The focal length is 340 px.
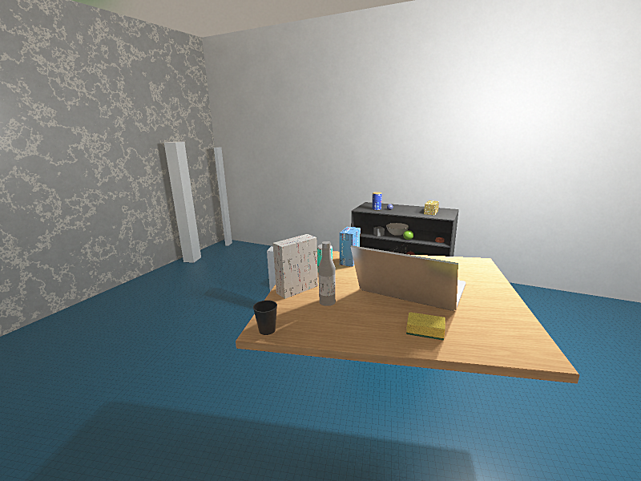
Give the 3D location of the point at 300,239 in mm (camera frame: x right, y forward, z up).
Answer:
(-74, 1282, 5)

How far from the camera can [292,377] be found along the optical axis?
212.0 cm

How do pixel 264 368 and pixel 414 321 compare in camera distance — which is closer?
pixel 414 321

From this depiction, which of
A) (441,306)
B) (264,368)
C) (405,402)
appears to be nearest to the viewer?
(441,306)

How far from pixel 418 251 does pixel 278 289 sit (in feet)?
5.083

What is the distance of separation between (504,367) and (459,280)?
500mm

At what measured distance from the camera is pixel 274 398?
196.1 cm

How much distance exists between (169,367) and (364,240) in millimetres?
1669

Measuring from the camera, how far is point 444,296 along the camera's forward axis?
1.137 m

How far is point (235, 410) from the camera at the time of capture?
1878 mm

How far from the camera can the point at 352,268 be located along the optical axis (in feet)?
5.003

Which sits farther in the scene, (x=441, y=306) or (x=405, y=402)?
(x=405, y=402)

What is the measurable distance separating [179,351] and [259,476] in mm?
1163

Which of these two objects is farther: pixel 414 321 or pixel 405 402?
pixel 405 402

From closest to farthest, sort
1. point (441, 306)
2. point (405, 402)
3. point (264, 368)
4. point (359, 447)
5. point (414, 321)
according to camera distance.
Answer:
point (414, 321) → point (441, 306) → point (359, 447) → point (405, 402) → point (264, 368)

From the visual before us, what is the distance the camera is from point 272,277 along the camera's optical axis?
8.928 feet

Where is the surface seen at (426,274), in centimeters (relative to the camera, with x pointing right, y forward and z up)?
(34.7, 110.8, -11.1)

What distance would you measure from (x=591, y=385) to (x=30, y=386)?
3397 millimetres

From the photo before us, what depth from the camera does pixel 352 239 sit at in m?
1.505

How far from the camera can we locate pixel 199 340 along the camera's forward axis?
2.511 m

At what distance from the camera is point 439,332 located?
1.004m

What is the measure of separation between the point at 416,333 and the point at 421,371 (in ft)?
4.226

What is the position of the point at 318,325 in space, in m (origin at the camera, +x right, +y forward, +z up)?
(-0.006, 1.098, -0.277)
